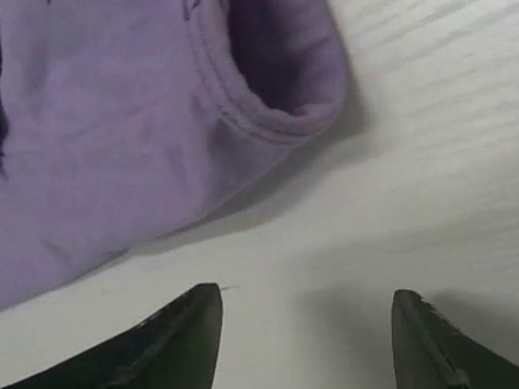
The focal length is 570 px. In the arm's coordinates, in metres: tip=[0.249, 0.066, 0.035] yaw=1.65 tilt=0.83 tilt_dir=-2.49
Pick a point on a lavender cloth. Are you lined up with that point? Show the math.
Lavender cloth: pixel (170, 46)
Where the gripper would land if it went straight down: (345, 284)
Offset right in the picture ≈ -0.058 m
Offset up in the picture ≈ 0.069 m
Picture right, in the arm's axes = (cos(yaw), sin(yaw)) = (cos(1.65), sin(1.65)) = (-0.079, 0.997)
Picture up, in the arm's axes = (-sin(yaw), cos(yaw)) = (-0.997, -0.079)
Move = offset right × picture right + offset up × picture up = -0.058 × (-0.079, 0.997) + 0.069 × (-0.997, -0.079) = (-0.064, -0.063) m
Goal = tip + move = (0.249, 0.066) + (-0.064, -0.063) = (0.185, 0.003) m
Distance to move = √((-0.064)² + (-0.063)²) = 0.090 m
Lined up (within 0.02 m)? 0.090 ≥ 0.02, so no
